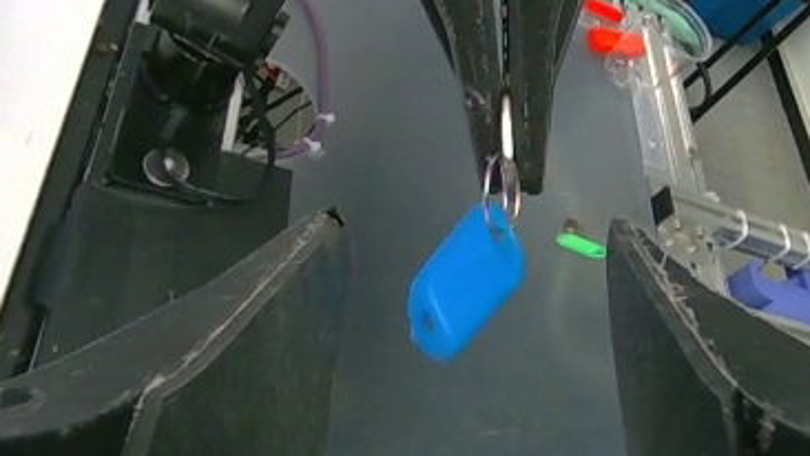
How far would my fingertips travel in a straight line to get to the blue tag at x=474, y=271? roughly 4.3 cm
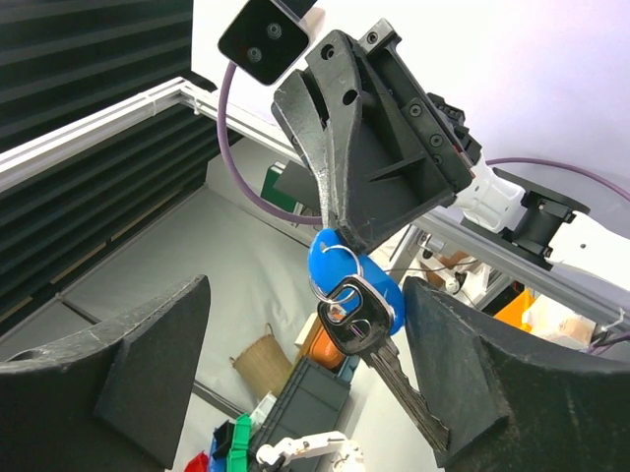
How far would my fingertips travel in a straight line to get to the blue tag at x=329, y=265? roughly 3.1 cm
